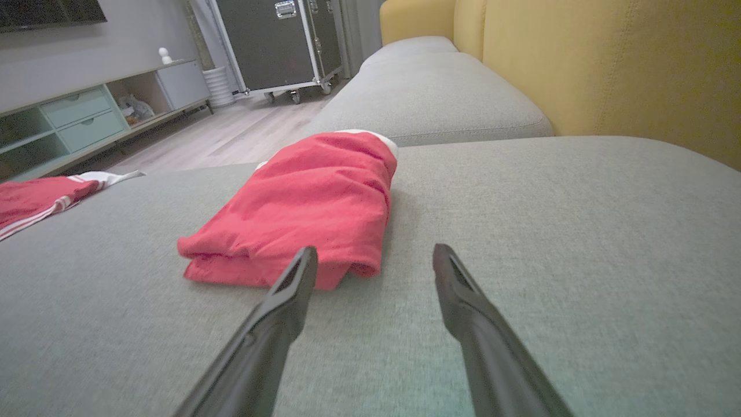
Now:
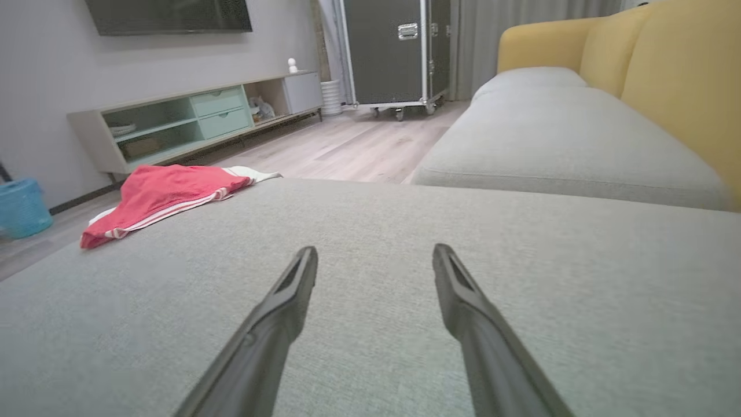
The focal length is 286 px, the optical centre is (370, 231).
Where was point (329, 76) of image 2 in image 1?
[211, 64]
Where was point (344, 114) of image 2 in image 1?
[237, 104]
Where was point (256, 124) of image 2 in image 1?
[132, 126]
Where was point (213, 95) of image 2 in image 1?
[70, 100]
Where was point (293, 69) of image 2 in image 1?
[166, 60]
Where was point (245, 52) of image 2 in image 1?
[103, 46]
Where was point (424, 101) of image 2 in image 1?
[317, 80]
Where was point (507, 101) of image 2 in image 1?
[381, 71]
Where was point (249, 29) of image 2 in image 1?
[102, 19]
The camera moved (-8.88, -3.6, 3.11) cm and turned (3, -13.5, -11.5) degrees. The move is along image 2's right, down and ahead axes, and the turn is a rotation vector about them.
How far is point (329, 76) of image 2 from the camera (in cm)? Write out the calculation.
In image 1: (211, 64)
Lens distortion: small
Without the rotation = (211, 64) rotated by (-3, 13.5, 11.5) degrees = (323, 77)
Disparity in x = 323 - 329 = -6 px, too small to triangulate
Depth ≈ 330.9 cm
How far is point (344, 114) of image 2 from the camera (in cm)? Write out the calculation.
In image 1: (237, 104)
Lens distortion: small
Without the rotation = (237, 104) rotated by (-3, 13.5, 11.5) degrees = (337, 114)
Disparity in x = 337 - 344 = -7 px, too small to triangulate
Depth ≈ 332.6 cm
